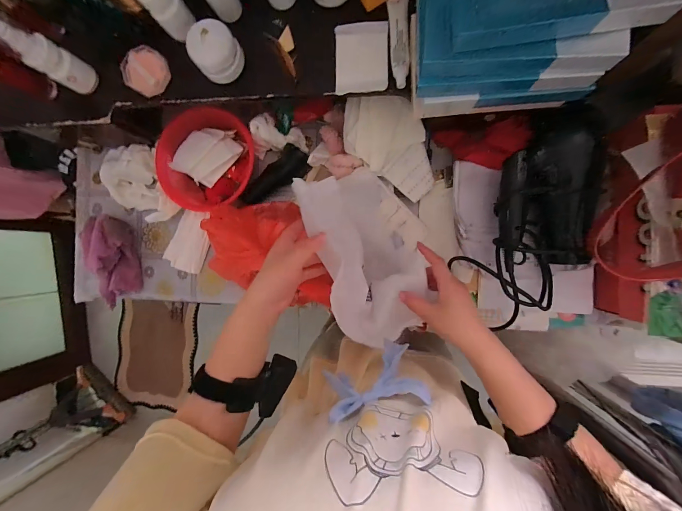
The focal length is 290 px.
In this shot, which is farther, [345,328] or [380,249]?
[380,249]

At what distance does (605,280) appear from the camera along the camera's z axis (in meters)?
0.44

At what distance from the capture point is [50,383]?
1.27m

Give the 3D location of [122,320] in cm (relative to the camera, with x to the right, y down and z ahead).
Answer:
(-100.6, 29.7, 131.9)

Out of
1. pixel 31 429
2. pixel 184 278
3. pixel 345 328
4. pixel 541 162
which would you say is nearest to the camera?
pixel 345 328

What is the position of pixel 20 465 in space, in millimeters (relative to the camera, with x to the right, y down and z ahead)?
(-1165, 764, 1042)

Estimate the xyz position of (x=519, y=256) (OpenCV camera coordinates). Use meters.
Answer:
(0.256, 0.002, 0.410)

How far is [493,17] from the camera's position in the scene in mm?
281

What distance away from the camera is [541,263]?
17.26 inches

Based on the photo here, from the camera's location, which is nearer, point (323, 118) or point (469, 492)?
point (469, 492)

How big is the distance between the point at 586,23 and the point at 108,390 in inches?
76.11

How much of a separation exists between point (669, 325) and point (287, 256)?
49.4 cm

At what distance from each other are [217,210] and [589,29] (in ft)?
1.70

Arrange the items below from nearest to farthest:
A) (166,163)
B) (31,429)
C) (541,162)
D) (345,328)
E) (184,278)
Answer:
(345,328), (541,162), (166,163), (184,278), (31,429)

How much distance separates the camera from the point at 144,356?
1372 mm

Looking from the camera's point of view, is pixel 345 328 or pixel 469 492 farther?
pixel 345 328

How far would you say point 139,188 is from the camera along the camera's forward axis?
0.55 meters

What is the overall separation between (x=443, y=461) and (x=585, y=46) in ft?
1.32

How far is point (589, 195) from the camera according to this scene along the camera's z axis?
375 mm

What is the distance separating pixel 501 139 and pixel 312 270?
0.34 m

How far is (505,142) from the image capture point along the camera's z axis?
1.408ft

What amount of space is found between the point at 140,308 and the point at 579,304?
159.9 centimetres

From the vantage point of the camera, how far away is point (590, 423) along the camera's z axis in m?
0.47
